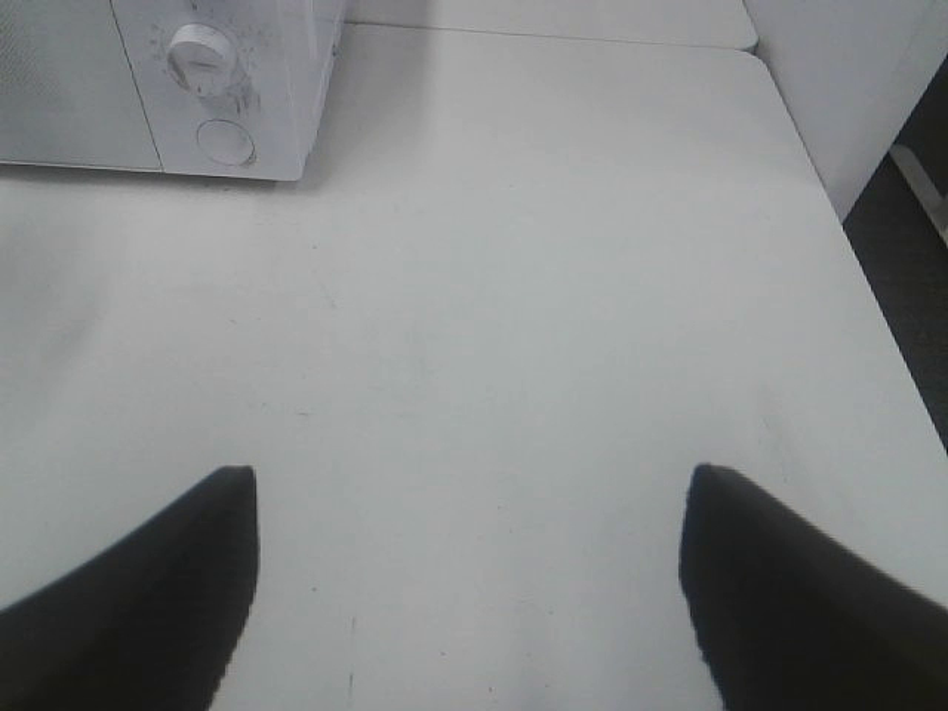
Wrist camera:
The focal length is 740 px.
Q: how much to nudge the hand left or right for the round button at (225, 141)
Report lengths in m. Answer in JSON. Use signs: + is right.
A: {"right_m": -0.152}
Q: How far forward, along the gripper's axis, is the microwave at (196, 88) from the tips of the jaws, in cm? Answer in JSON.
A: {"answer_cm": 35.7}
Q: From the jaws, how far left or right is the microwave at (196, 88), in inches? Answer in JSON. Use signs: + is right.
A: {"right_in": -6.1}
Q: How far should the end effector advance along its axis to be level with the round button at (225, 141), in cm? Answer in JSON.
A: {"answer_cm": 39.4}
